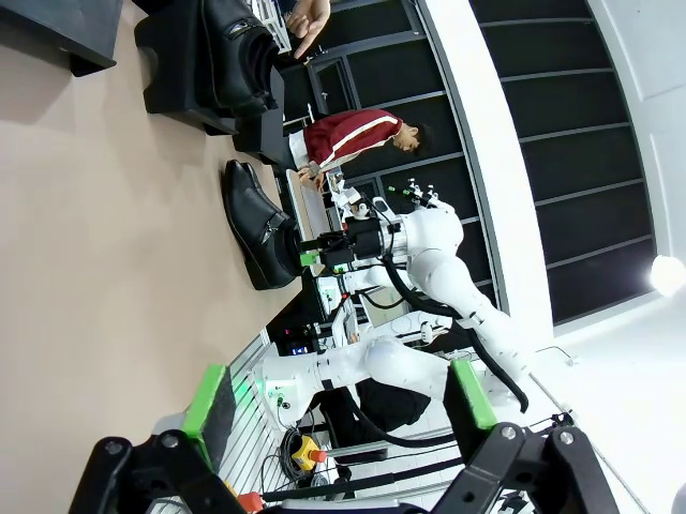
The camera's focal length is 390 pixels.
distance the table at (118, 289) and point (230, 235)
Reply in plain English. Approximately 37.0 centimetres.
Quick sanity check: the table at (118, 289) more than 80 centimetres out from the camera? (Y/N) N
Is point (644, 104) farther from the camera than point (251, 206)? (Y/N) Y
the depth at point (578, 148)? Reply in plain English. Estimated at 399.6 centimetres.
Please compare point (230, 235) and point (148, 277) and say which is nearer to the camera. Reply in plain English. Point (148, 277) is nearer.
